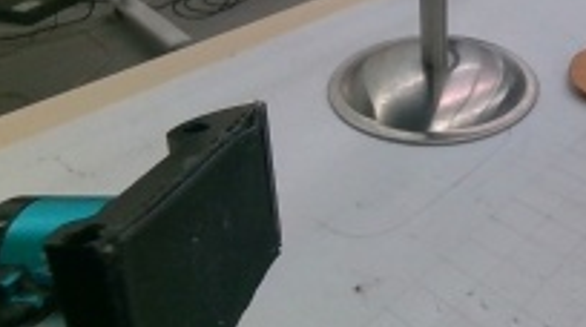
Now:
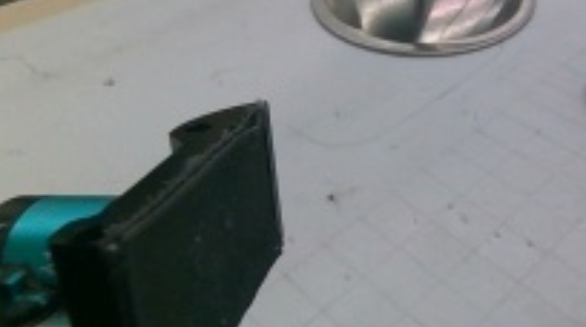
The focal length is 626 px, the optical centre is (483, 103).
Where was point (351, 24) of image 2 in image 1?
[367, 115]
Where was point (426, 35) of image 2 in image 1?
[436, 124]
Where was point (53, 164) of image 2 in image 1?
hidden
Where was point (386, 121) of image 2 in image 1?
[405, 211]
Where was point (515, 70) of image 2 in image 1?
[523, 155]
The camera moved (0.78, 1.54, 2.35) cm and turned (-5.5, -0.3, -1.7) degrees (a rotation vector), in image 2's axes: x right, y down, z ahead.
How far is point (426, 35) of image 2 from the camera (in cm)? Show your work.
In image 1: (436, 124)
Lens distortion: small
Corrected for the turn = (436, 124) rotated by (5.5, 0.3, 1.7) degrees = (440, 63)
Parallax in y = 63 − 35 = 28 px
Pixels from centre = 63 − 103 = -40 px
Depth = (focal length × move down − pixels from centre × move ahead) ÷ parallax = (626 × 1.54 − (-40) × 2.35) ÷ 28 = (964.04 − (-94)) ÷ 28 = 1058.04 ÷ 28 = 37.8 cm
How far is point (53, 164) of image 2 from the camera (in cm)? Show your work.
In image 1: hidden, so can't triangulate
Estimated depth ≈ 28.5 cm
